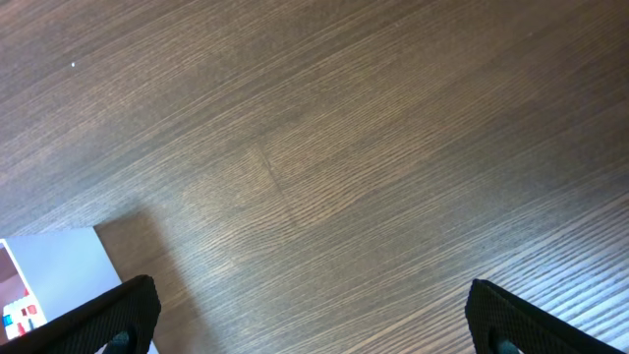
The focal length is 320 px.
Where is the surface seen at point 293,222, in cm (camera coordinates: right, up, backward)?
(-1.8, -4.7, -31.8)

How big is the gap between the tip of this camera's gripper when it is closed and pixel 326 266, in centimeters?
22.6

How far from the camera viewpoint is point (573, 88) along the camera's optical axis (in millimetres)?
309

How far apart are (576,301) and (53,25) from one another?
605 mm

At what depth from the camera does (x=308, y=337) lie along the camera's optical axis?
310 millimetres

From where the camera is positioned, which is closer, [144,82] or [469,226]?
[469,226]

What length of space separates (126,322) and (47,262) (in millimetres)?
277

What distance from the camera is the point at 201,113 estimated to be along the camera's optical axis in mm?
330

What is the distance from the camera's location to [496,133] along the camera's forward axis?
311mm

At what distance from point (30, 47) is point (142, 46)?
0.127 meters

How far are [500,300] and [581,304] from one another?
0.314 m

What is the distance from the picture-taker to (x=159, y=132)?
0.332 meters

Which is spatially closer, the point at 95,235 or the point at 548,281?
the point at 548,281

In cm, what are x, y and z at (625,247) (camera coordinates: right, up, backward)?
(29.5, -6.7, -29.8)

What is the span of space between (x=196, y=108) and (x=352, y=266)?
0.742 ft

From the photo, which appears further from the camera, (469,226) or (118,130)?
(118,130)

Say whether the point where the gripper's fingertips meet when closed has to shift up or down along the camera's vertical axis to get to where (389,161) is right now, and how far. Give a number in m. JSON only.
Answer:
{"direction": "up", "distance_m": 0.049}

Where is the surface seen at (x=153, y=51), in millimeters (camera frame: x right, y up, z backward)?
(-168, 132, -337)

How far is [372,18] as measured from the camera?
1.065 feet

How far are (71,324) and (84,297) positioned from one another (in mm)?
291

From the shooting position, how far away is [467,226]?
0.307 meters

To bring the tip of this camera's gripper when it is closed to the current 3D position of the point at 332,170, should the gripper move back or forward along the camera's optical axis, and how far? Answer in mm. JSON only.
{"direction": "forward", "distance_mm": 223}

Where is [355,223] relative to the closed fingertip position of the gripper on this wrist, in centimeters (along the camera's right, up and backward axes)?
(4.3, -1.2, -21.9)

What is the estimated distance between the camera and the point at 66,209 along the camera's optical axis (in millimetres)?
333

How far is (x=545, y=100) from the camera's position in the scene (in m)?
0.310
